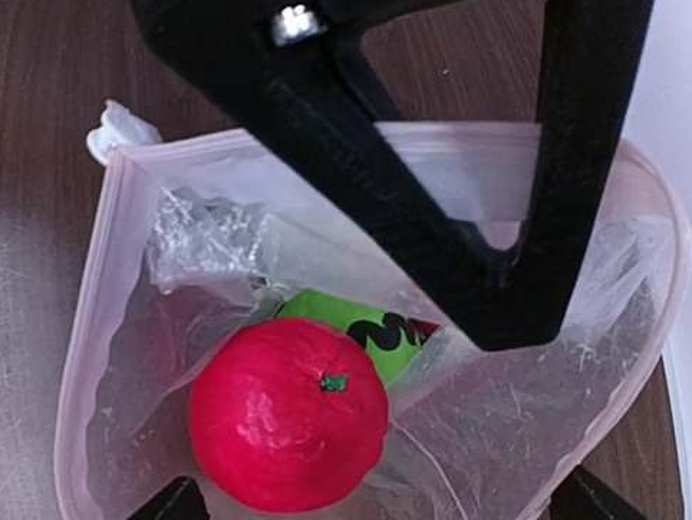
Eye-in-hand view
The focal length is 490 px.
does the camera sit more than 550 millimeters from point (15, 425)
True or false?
false

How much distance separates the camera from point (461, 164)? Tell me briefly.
70 millimeters, roughly.

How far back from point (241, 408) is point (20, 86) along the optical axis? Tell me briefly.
159 millimeters farther.

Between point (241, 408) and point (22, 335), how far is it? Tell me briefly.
It comes to 223 millimeters.

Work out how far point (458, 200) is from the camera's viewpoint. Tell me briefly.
The depth is 73 millimeters.

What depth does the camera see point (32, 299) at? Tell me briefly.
The depth is 282 millimeters.

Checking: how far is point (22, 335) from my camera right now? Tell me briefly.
Approximately 274 millimeters.

